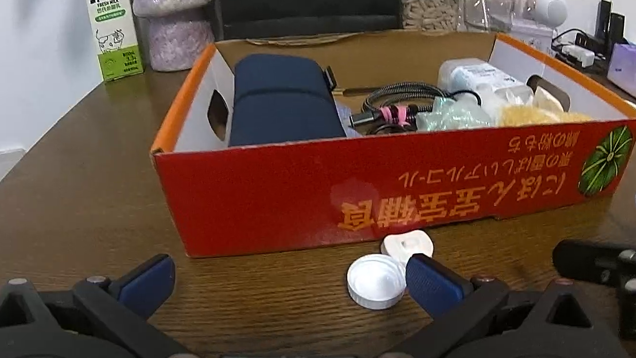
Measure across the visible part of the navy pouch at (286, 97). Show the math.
Physical size ≈ 6.7 cm
Edges: (233, 101), (331, 94)
Apparent size = √((331 − 233)² + (101 − 94)²) = 98 px
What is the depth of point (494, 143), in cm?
16.6
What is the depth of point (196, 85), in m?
0.25
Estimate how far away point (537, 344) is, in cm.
5.4
